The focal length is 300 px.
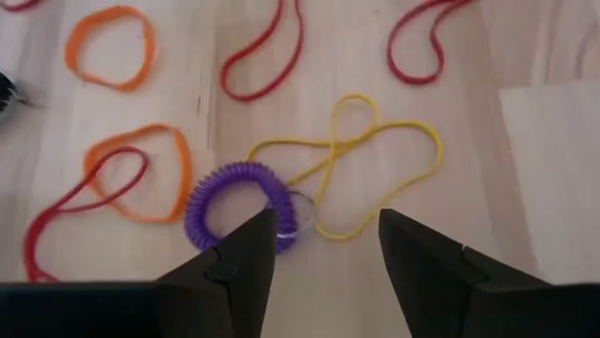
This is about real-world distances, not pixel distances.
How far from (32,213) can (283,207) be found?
0.149 meters

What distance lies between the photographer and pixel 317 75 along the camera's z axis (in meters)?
0.157

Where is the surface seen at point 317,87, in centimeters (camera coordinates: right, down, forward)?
(0.8, -4.3, 15.5)

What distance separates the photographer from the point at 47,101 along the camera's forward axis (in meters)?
0.187

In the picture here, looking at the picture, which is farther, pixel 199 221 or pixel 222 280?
pixel 199 221

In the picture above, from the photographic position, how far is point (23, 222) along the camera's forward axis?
17.1 centimetres

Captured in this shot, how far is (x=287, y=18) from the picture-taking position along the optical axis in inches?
6.61

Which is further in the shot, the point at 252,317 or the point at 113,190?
the point at 113,190

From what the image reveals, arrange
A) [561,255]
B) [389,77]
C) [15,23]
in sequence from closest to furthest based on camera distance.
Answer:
[561,255], [389,77], [15,23]

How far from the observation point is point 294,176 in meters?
0.147

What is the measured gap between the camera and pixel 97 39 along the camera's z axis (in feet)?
0.627

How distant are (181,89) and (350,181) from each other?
0.353 feet

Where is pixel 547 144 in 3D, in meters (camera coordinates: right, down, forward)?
(0.105, -0.012, 0.129)

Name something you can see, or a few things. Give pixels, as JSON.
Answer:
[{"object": "thin yellow band", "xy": [376, 161]}]

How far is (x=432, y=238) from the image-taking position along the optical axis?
8.0 cm

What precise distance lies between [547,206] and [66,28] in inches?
11.38

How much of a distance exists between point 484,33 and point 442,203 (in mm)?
86

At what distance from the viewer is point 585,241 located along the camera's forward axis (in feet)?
0.389
